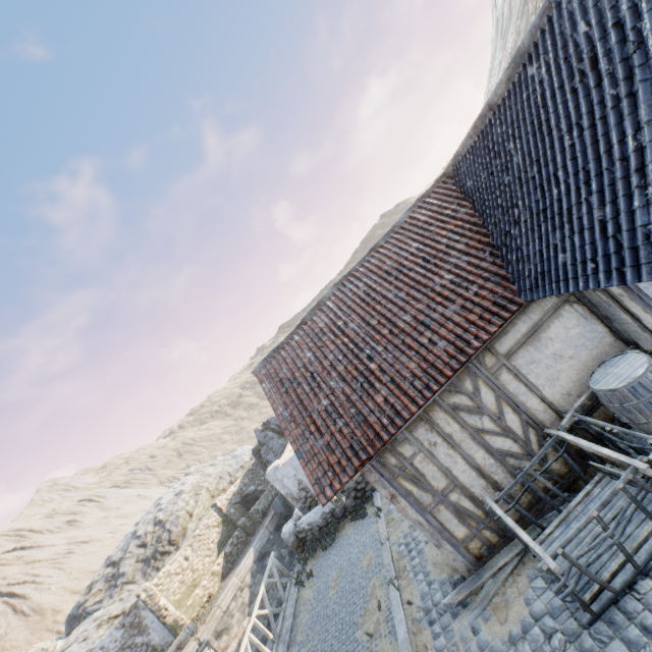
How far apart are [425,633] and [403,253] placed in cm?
796

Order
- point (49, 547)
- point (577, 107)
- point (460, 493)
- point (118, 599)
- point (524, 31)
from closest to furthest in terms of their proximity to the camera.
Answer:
1. point (577, 107)
2. point (460, 493)
3. point (118, 599)
4. point (49, 547)
5. point (524, 31)

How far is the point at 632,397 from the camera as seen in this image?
5.09 meters

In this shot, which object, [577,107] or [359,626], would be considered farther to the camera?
[359,626]

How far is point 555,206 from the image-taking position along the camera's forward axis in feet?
15.9

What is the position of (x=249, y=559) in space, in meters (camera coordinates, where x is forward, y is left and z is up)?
(18.12, 4.28, -13.00)

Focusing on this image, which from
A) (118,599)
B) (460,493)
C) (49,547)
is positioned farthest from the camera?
(49,547)

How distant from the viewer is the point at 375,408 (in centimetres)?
657

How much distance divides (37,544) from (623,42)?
81.4 metres

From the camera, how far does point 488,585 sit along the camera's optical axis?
225 inches

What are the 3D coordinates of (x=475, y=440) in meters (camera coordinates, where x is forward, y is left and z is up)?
(6.15, -2.82, -2.16)

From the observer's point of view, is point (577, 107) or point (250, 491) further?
point (250, 491)

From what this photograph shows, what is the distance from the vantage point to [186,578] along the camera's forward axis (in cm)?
1866

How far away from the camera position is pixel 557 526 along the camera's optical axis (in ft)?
17.9

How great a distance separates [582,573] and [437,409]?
2.82 m

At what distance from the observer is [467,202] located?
812 cm

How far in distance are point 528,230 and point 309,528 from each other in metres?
12.5

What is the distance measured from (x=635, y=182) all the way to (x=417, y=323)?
4087 mm

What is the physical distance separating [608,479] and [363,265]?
6671 millimetres

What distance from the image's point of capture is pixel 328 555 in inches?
441

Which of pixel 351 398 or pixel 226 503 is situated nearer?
pixel 351 398

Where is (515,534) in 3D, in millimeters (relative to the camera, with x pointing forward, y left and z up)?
(5586, -3256, -3570)

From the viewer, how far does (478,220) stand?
24.9ft
